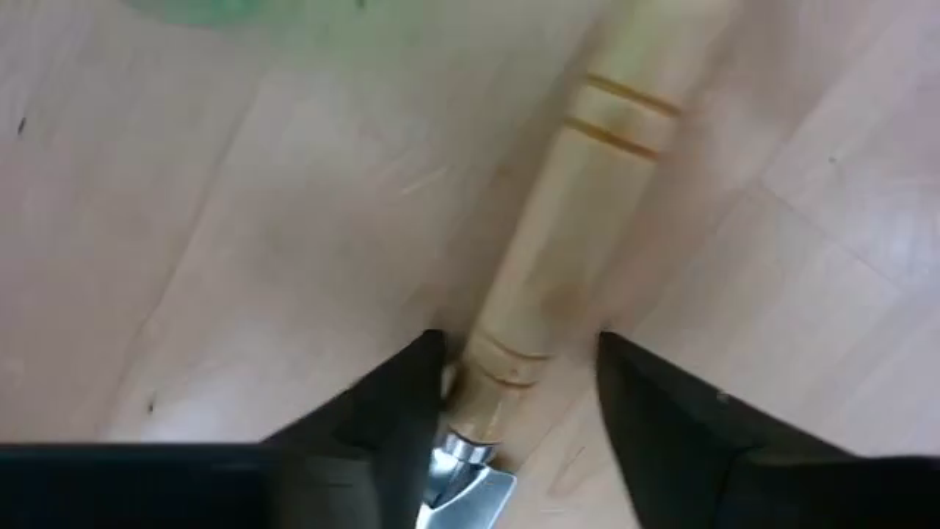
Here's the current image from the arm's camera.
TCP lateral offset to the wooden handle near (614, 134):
14 mm right
